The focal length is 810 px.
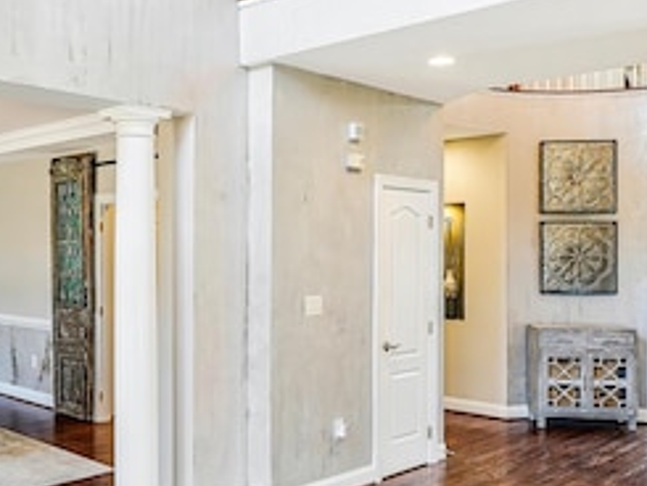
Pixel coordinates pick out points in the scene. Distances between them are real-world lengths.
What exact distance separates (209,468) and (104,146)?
3.51 metres

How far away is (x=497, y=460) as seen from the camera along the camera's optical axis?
5.99 meters

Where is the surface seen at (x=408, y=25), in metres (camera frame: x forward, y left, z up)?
(3.86, -0.37, 1.02)

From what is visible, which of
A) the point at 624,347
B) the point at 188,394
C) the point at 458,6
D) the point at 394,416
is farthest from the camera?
the point at 624,347

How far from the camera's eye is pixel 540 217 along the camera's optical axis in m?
7.47

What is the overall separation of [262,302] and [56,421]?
3395 mm

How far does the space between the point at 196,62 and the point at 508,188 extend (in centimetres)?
392

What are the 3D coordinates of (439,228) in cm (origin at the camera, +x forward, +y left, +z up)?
(599, -81, 10)

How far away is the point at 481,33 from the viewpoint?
13.1 feet

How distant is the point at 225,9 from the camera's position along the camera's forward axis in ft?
15.0

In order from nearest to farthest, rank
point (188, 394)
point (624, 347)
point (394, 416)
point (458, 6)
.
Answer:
point (458, 6), point (188, 394), point (394, 416), point (624, 347)

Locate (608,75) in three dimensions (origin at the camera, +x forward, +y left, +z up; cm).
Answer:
(749, -247, 148)

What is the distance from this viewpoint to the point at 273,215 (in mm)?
4608

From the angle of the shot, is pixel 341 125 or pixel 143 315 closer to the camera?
pixel 143 315

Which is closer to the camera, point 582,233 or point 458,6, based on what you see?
point 458,6

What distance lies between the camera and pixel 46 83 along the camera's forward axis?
364 cm

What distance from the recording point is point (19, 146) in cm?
718

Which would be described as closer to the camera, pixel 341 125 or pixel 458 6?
pixel 458 6

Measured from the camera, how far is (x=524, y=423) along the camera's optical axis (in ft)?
23.9

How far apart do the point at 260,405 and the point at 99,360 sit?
114 inches

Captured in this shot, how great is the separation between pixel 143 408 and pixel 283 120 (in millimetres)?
1811

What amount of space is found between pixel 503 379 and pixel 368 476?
2.55m

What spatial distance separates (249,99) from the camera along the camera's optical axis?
468 centimetres
